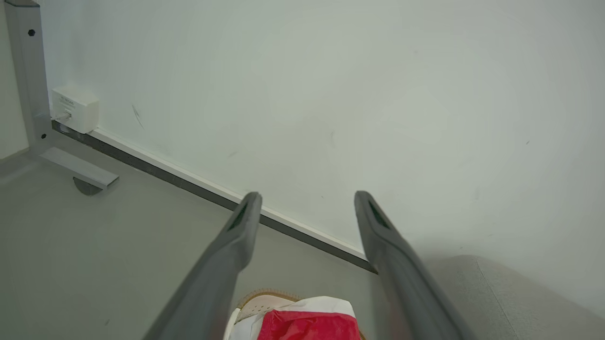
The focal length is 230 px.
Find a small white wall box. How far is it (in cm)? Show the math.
Position in the image: (74, 102)
Edges: (75, 87), (75, 130)
Size in the image = 130 - 87 = 43 px
True size ≈ 10.9 cm
Depth = focal length * true size / size in the image = 230 * 10.9 / 43 = 58.3 cm
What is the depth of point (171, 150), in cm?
65.0
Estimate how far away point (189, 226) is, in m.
0.637
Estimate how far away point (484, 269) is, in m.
0.547
